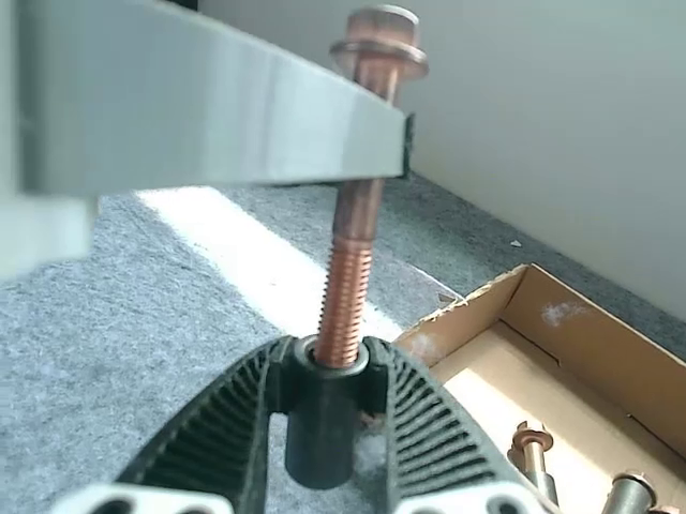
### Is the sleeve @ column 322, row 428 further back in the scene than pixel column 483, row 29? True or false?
false

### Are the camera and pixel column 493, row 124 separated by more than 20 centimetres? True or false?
true

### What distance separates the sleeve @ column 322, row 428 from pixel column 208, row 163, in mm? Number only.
76

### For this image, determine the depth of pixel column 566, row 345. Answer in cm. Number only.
32.3

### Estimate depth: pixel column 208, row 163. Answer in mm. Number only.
60

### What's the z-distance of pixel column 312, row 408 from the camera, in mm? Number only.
112

